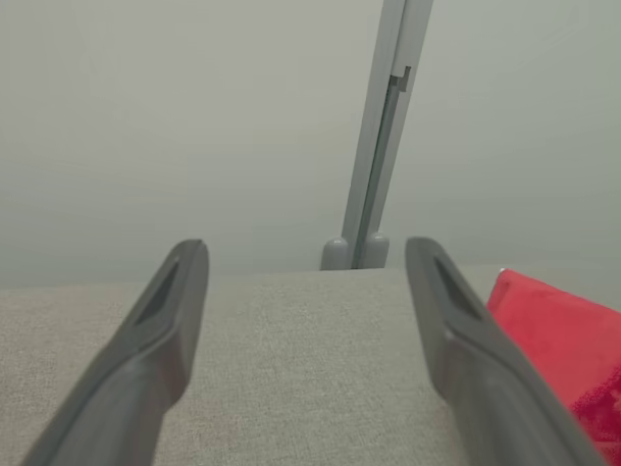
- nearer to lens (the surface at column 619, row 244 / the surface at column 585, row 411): the surface at column 585, row 411
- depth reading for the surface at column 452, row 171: 750 millimetres
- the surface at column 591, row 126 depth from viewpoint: 774 millimetres
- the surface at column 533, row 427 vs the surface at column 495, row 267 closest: the surface at column 533, row 427
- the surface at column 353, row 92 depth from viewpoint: 642 millimetres
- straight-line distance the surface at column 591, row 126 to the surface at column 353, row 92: 412 millimetres
